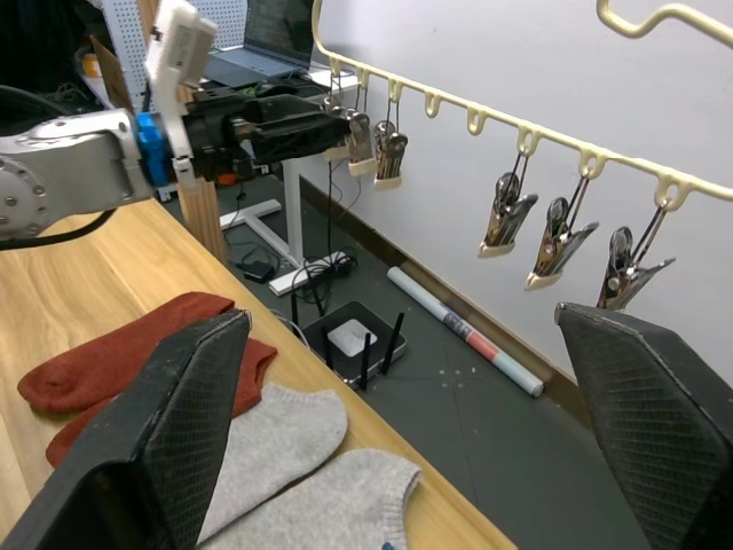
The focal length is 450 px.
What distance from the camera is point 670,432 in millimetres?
68

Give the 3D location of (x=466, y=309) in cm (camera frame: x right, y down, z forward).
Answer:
(29.1, 11.3, 130.2)

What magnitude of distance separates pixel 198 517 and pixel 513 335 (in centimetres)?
121.3

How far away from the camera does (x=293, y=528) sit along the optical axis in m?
0.310

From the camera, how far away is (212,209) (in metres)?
0.625

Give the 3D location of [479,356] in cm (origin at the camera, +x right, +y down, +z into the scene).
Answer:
(32.1, 24.4, 127.1)

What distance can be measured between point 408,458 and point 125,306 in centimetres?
34.3

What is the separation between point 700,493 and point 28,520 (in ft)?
0.292

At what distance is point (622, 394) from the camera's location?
8.1cm

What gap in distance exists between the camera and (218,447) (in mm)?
83

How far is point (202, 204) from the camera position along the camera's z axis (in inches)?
24.11

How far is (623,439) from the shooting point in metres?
0.080

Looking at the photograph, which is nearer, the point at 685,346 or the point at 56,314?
the point at 685,346

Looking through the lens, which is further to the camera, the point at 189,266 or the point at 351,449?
the point at 189,266

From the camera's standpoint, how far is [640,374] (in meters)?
0.075

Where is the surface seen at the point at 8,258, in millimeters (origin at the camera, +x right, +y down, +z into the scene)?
(-438, -16, 538)

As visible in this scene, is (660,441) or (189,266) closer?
(660,441)

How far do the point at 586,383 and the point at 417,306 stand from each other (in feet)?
4.312

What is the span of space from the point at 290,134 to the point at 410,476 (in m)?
0.269

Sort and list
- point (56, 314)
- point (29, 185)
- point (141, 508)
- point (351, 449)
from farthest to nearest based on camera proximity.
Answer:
point (56, 314)
point (351, 449)
point (29, 185)
point (141, 508)

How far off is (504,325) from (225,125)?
1080mm

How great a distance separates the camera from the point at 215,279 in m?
0.530

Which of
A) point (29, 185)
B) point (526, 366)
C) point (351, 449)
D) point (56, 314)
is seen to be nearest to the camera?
point (29, 185)
